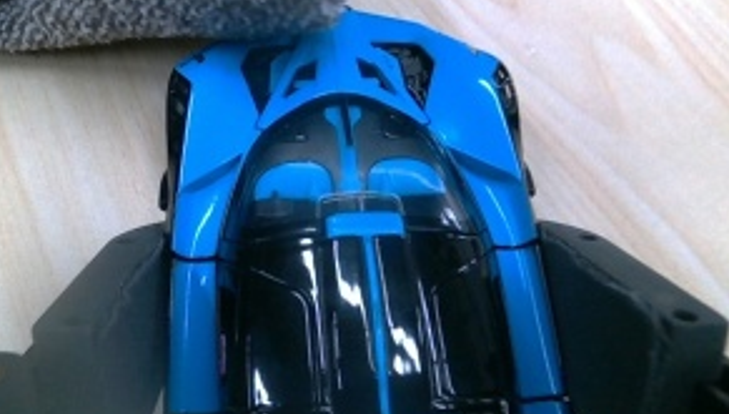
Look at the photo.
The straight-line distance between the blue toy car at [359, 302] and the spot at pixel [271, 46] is 5.0 centimeters.
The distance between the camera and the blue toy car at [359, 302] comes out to 7.1 centimeters.
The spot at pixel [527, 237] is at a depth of 8.5 centimeters.
